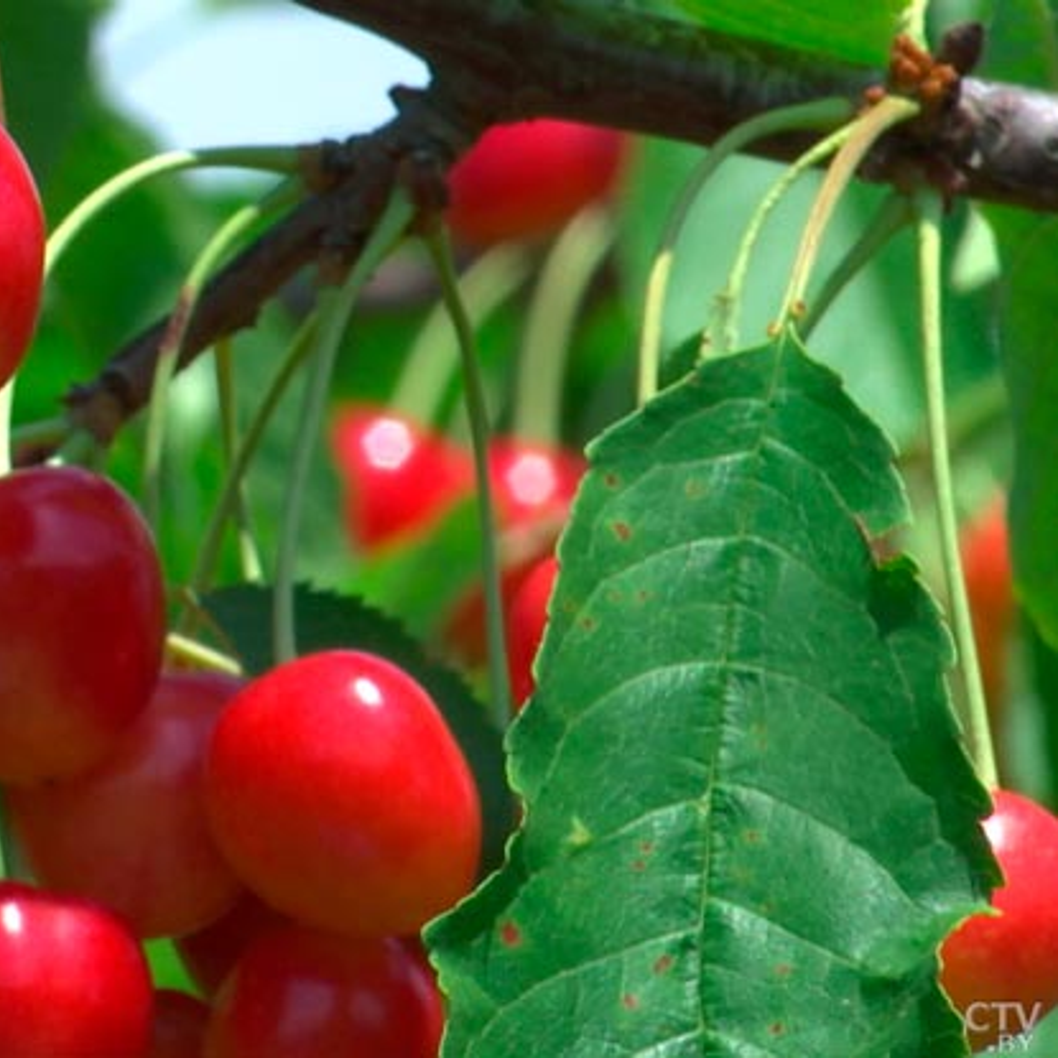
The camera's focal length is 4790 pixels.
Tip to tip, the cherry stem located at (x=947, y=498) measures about 4 centimetres.
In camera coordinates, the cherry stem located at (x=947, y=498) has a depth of 33 centimetres.
